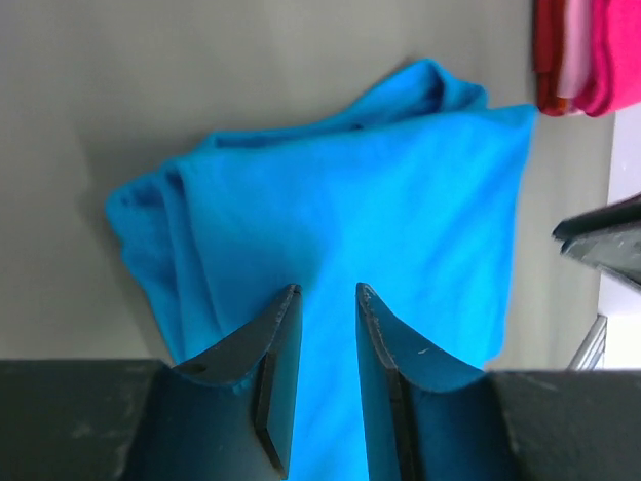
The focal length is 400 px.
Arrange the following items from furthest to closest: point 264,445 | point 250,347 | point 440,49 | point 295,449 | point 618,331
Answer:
point 618,331 → point 440,49 → point 295,449 → point 250,347 → point 264,445

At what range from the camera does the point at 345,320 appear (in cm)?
18.2

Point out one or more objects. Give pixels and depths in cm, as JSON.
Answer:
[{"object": "pink-red t-shirt", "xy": [597, 45], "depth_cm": 30.7}, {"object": "blue t-shirt", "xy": [350, 201], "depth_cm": 17.1}]

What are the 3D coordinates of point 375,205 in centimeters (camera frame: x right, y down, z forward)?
(2.5, -1.6, 18.1)

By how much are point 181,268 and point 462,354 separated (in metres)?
0.195

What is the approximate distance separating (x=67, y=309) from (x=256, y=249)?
65 mm

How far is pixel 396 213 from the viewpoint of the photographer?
19.3cm

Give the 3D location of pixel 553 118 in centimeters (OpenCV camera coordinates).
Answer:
(22.9, -11.9, 38.8)

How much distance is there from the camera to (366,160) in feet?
0.572

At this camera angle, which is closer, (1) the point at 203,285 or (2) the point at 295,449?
(1) the point at 203,285

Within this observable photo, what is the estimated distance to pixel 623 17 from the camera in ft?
1.005

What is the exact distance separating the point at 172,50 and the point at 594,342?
0.818 meters

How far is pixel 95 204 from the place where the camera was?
0.132 m

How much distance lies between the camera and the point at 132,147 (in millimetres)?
137

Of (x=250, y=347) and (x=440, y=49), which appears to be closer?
(x=250, y=347)

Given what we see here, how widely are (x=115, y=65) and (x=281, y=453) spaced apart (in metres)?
0.125

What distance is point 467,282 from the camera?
0.248m

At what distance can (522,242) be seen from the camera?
0.387m
